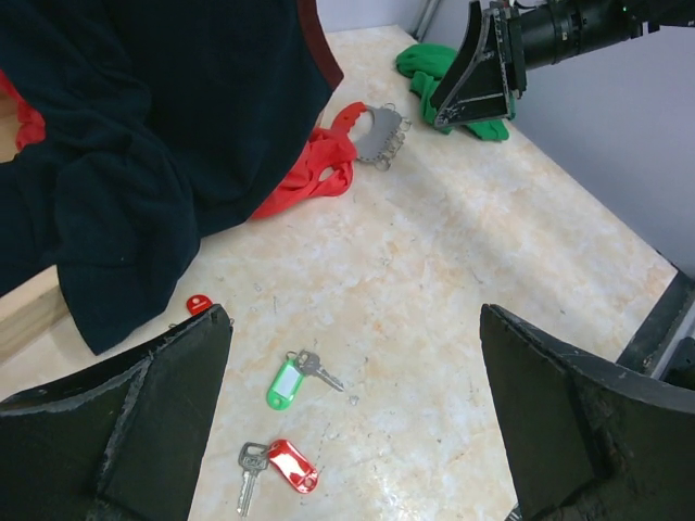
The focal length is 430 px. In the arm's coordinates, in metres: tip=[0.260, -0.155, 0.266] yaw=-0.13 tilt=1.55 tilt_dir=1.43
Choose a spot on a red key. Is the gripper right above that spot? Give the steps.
Red key: pixel (293, 466)
Spot straight below the gripper: (277, 472)
Offset right in the image ≈ 0.013 m
Offset up in the image ≈ 0.005 m
Image right, in the arm's axes = (cos(yaw), sin(yaw)) = (cos(-0.13), sin(-0.13)) = (0.992, -0.130)
Image up, in the arm's axes = (-sin(yaw), cos(yaw)) = (0.130, 0.992)
Move = offset right * image right + offset up * image up = 0.013 * (0.992, -0.130) + 0.005 * (0.130, 0.992) = (0.014, 0.003) m
New position = tip + move = (0.260, -0.155) + (0.014, 0.003) = (0.274, -0.152) m
Length of the move = sqrt(0.014^2 + 0.003^2) = 0.014 m
Lined up (within 0.02 m)? 0.014 < 0.02, so yes
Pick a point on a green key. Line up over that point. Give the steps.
Green key: pixel (288, 380)
Spot straight below the gripper: (277, 472)
Offset right in the image ≈ 0.001 m
Offset up in the image ≈ 0.076 m
Image right, in the arm's axes = (cos(yaw), sin(yaw)) = (cos(-0.13), sin(-0.13)) = (0.992, -0.130)
Image up, in the arm's axes = (-sin(yaw), cos(yaw)) = (0.130, 0.992)
Move = offset right * image right + offset up * image up = 0.001 * (0.992, -0.130) + 0.076 * (0.130, 0.992) = (0.011, 0.075) m
New position = tip + move = (0.260, -0.155) + (0.011, 0.075) = (0.271, -0.080) m
Length of the move = sqrt(0.011^2 + 0.075^2) = 0.076 m
Lined up to begin with (within 0.02 m)? 0.076 >= 0.02, so no
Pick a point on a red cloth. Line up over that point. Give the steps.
Red cloth: pixel (33, 130)
Spot straight below the gripper: (277, 472)
Offset right in the image ≈ -0.273 m
Offset up in the image ≈ 0.266 m
Image right, in the arm's axes = (cos(yaw), sin(yaw)) = (cos(-0.13), sin(-0.13)) = (0.992, -0.130)
Image up, in the arm's axes = (-sin(yaw), cos(yaw)) = (0.130, 0.992)
Move = offset right * image right + offset up * image up = -0.273 * (0.992, -0.130) + 0.266 * (0.130, 0.992) = (-0.236, 0.299) m
New position = tip + move = (0.260, -0.155) + (-0.236, 0.299) = (0.024, 0.144) m
Length of the move = sqrt((-0.236)^2 + 0.299^2) = 0.381 m
Lined up to begin with (within 0.02 m)? 0.381 >= 0.02, so no
